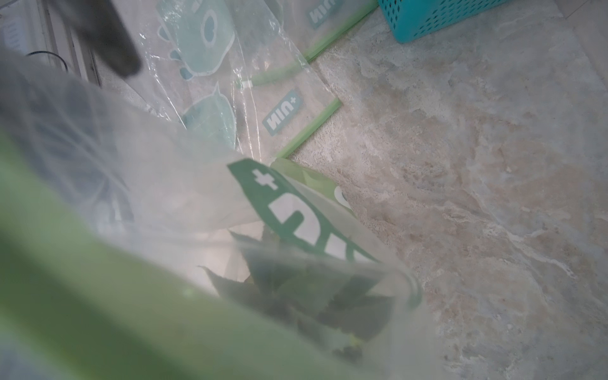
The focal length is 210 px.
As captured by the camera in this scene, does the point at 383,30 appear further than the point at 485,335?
Yes

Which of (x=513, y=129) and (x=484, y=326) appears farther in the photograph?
(x=513, y=129)

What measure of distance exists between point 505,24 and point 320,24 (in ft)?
0.920

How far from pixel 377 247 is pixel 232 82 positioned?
32.1 cm

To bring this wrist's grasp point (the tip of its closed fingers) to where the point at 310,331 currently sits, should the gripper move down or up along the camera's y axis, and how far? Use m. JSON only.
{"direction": "down", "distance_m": 0.094}

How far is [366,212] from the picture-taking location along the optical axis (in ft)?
1.006

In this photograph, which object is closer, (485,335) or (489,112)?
(485,335)

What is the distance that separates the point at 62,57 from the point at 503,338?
0.796 meters

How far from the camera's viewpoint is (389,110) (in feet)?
1.056

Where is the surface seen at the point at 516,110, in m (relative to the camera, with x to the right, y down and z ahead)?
(0.321, -0.124, 0.310)

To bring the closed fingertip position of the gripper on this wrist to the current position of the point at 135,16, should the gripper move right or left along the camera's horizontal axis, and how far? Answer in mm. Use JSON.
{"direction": "left", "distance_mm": 280}

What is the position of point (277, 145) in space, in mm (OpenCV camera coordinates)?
(-27, -79, 322)

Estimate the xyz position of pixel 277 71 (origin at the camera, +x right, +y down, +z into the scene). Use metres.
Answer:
(-0.028, -0.191, 0.336)

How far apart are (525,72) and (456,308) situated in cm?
33.6

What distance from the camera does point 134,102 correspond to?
0.354 metres

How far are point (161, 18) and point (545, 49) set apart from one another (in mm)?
610

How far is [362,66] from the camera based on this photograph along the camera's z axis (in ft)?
1.092

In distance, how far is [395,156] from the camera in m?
0.313

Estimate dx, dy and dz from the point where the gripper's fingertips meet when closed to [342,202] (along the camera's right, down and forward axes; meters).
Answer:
(0.069, -0.050, 0.213)

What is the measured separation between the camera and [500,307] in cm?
28.0

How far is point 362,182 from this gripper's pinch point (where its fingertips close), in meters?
0.250

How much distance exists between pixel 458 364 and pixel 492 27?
45.8cm

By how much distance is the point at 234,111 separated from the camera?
326 millimetres

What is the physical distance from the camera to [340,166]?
317 mm

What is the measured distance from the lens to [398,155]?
0.313 metres
